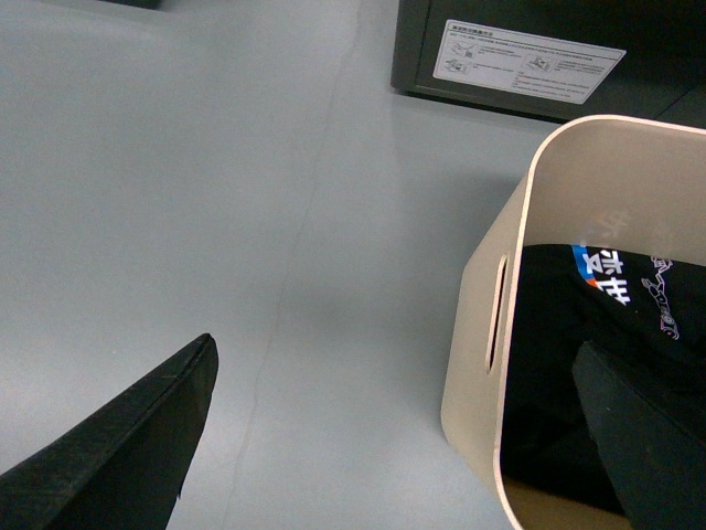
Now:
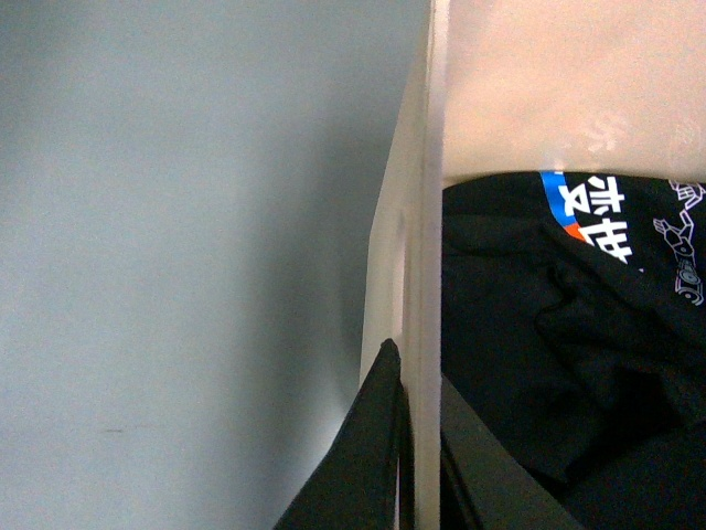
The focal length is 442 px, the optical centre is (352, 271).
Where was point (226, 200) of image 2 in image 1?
[336, 225]
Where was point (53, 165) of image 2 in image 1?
[203, 190]
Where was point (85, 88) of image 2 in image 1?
[230, 133]
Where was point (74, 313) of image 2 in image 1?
[213, 305]
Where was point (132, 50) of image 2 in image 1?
[268, 105]
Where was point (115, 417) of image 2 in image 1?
[240, 391]
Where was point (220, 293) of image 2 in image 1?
[327, 298]
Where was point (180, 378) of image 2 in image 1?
[293, 363]
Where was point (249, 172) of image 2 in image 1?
[355, 204]
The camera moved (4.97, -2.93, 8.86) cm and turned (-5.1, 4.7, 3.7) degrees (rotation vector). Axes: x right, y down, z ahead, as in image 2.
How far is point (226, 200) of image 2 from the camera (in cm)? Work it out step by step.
Same point in image 1: (336, 225)
Lens distortion: small
Without the rotation = (336, 225) rotated by (5.1, -4.7, -3.7) degrees = (295, 187)
Shift in x = 295 − 226 = 69 px
Pixels from centre = 295 − 352 = -57 px
Depth = (focal length × move right − pixels from centre × move ahead) ÷ shift = (442 × 4.97 − (-57) × 8.86) ÷ 69 = (2196.74 − (-505.02)) ÷ 69 = 2701.76 ÷ 69 = 39.2 cm
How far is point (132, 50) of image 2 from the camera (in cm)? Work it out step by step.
Same point in image 1: (268, 105)
Lens distortion: small
Without the rotation = (268, 105) rotated by (5.1, -4.7, -3.7) degrees = (213, 62)
Shift in x = 213 − 132 = 81 px
Pixels from centre = 213 − 352 = -139 px
Depth = (focal length × move right − pixels from centre × move ahead) ÷ shift = (442 × 4.97 − (-139) × 8.86) ÷ 81 = (2196.74 − (-1231.54)) ÷ 81 = 3428.28 ÷ 81 = 42.3 cm
